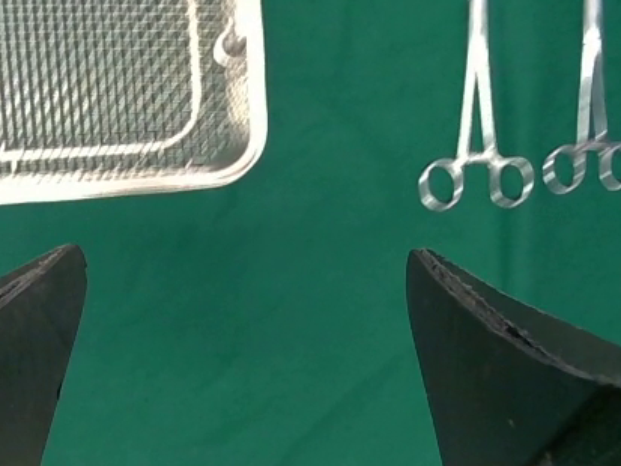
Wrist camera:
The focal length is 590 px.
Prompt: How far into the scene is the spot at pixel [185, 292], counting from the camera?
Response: approximately 13.7 inches

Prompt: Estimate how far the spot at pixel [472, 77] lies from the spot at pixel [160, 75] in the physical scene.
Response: approximately 7.8 inches

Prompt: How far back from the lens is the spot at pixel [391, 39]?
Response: approximately 14.4 inches

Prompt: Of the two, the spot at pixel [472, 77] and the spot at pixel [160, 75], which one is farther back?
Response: the spot at pixel [472, 77]

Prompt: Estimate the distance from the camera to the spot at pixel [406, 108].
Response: approximately 14.7 inches

